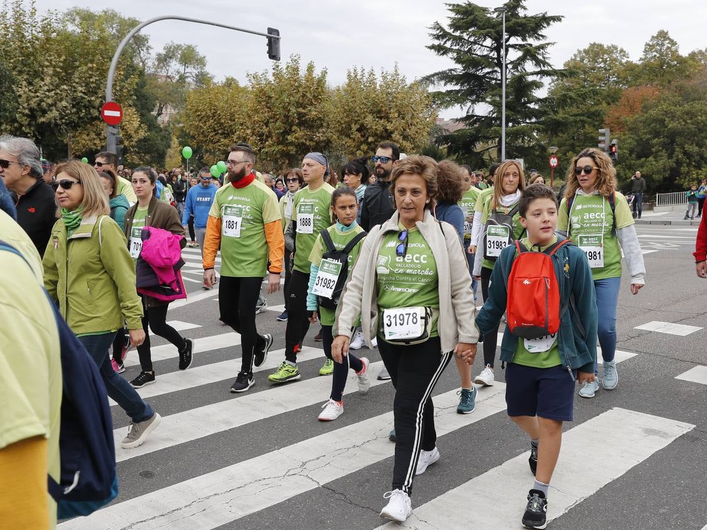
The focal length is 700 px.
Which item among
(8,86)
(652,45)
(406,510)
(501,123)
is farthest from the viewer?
(652,45)

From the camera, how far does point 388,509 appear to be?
3.58 m

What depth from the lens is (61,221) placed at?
181 inches

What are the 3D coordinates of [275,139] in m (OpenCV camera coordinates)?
(-3.65, -5.91, 33.24)

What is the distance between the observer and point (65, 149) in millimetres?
41108

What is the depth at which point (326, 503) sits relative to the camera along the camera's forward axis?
3.90 m

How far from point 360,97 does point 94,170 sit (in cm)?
2966

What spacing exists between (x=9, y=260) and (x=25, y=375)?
0.70 ft

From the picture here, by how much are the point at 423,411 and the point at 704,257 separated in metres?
3.76

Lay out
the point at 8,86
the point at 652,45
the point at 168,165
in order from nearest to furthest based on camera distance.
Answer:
1. the point at 8,86
2. the point at 652,45
3. the point at 168,165

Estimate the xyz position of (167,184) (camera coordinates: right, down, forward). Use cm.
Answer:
(-635, -277, 2426)

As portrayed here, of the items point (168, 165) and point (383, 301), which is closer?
point (383, 301)

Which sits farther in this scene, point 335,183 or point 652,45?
point 652,45

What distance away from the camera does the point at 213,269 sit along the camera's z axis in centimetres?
636

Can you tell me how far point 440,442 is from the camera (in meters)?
4.79

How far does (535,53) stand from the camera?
42.6 m

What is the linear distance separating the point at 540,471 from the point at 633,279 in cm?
280

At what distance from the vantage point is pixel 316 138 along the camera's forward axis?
1306 inches

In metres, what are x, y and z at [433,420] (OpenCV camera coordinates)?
(0.48, 0.94, 4.22)

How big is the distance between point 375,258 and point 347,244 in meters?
1.76

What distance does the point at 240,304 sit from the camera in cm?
608

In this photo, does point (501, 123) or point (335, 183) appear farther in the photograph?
point (501, 123)

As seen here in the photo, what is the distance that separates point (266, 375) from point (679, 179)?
3885 cm
